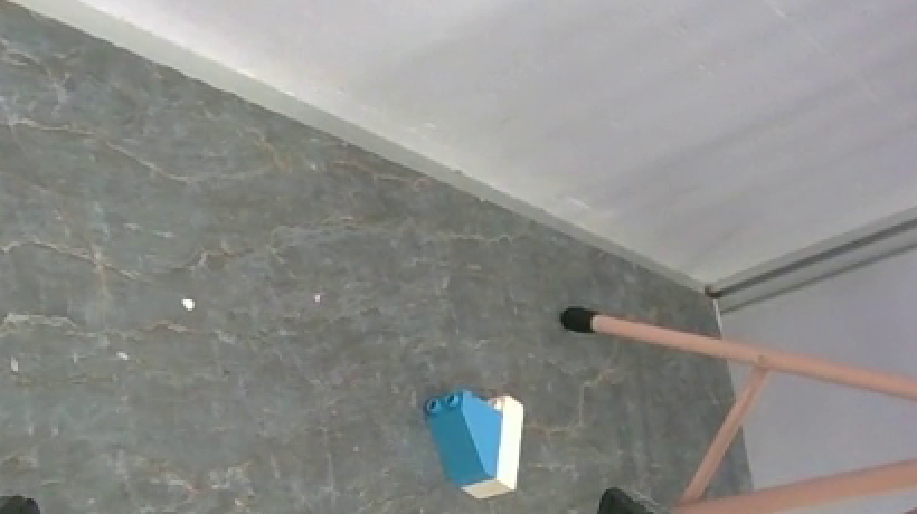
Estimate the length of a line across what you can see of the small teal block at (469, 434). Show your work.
Physical size ≈ 5.9 cm
Edges: (455, 392), (484, 479)
Size in the image = sqrt((484 - 455)^2 + (479 - 392)^2) = 92 px
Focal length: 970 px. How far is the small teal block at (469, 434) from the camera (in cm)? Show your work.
Distance = focal length * physical size / size in the image = 970 * 5.9 / 92 = 62.2 cm
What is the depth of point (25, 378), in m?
0.457
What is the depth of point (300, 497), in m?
0.548
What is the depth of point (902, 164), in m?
0.798
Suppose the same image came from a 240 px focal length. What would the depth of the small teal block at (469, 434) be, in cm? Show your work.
Distance = focal length * physical size / size in the image = 240 * 5.9 / 92 = 15.4 cm
